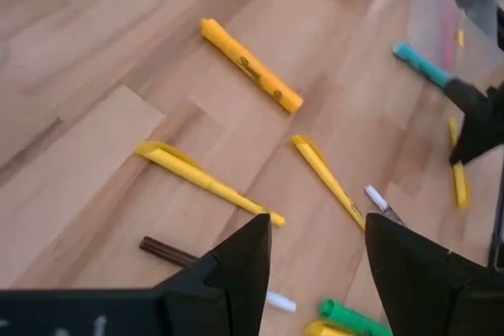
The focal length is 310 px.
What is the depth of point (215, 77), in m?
0.29
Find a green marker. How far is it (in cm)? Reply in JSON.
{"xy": [338, 315], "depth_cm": 27.6}
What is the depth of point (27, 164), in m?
0.21
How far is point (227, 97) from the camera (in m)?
0.29
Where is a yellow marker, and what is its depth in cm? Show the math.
Location: (156, 152)
Edges: (142, 143), (284, 219)
Size in the image = √((284 − 142)² + (219 − 143)²) = 161 px
Real size ≈ 13.4 cm
Distance = focal length × real size / size in the image = 310 × 13.4 / 161 = 25.8 cm
